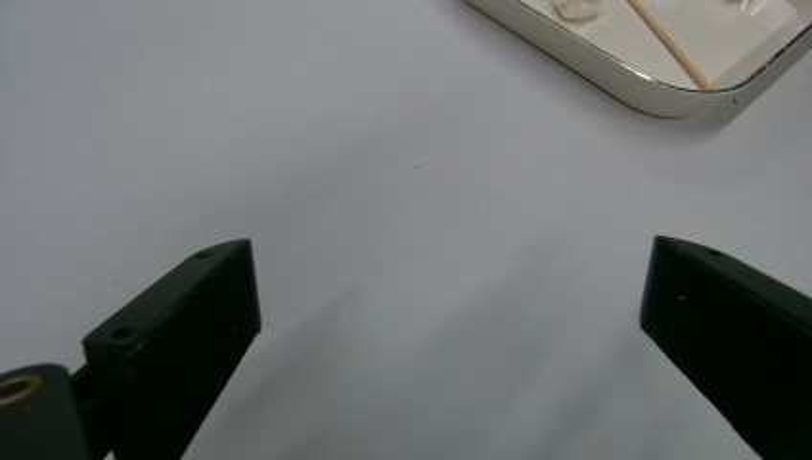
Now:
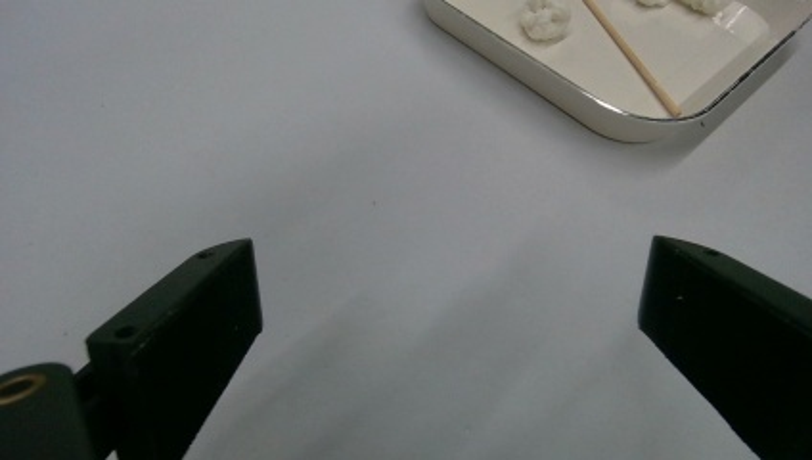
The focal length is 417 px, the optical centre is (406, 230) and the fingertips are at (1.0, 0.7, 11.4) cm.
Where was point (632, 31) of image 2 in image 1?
[662, 15]
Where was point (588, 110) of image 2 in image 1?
[622, 81]
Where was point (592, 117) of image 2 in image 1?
[625, 90]
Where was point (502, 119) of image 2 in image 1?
[536, 92]
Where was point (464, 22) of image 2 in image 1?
out of view
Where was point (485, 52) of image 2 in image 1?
[520, 28]
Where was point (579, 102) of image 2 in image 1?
[612, 73]
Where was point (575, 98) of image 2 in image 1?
[608, 69]
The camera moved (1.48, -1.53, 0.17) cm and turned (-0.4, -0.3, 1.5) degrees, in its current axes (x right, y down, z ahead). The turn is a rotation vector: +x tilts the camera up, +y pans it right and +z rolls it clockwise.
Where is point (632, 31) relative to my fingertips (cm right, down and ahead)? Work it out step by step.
Same point in image 1: (662, 15)
Lens distortion: small
Without the rotation = (662, 15) rotated by (0.4, 0.3, -1.5) degrees = (660, 4)
Parallax in x = 660 - 632 = 28 px
Pixels from centre = 660 - 406 = 254 px
Depth = (focal length * move right - pixels from centre * move ahead) / parallax = (417 * 1.48 - 254 * 0.17) / 28 = (617.16 - 43.18) / 28 = 573.98 / 28 = 20.5 cm
Right of the camera ~ 11.3 cm
Down from the camera ~ -9.9 cm
From the fingertips = (right, down, depth) - fingertips = (11.3, -9.9, 20.5) - (1.0, 0.7, 11.4) = (10.3, -10.6, 9.1) cm
Would the fingertips close on that exact spot? no
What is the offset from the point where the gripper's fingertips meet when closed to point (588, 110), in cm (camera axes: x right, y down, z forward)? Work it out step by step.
Same point in image 1: (622, 81)
Lens distortion: small
Without the rotation = (622, 81) rotated by (0.4, 0.3, -1.5) degrees = (621, 72)
Parallax in y = 72 - 110 = -38 px
Pixels from centre = 72 - 230 = -158 px
Depth = (focal length * move down - pixels from centre * move ahead) / parallax = (417 * (-1.53) - (-158) * 0.17) / (-38) = (-638.01 - (-26.86)) / (-38) = -611.15 / (-38) = 16.1 cm
Right of the camera = (x - centre x) * depth / focal length = (588 - 406) * 16.1 / 417 = 7.0 cm
Down from the camera = (y - centre y) * depth / focal length = (110 - 230) * 16.1 / 417 = -4.6 cm
From the fingertips = (right, down, depth) - fingertips = (7.0, -4.6, 16.1) - (1.0, 0.7, 11.4) = (6.0, -5.3, 4.7) cm
Would the fingertips close on that exact spot? no
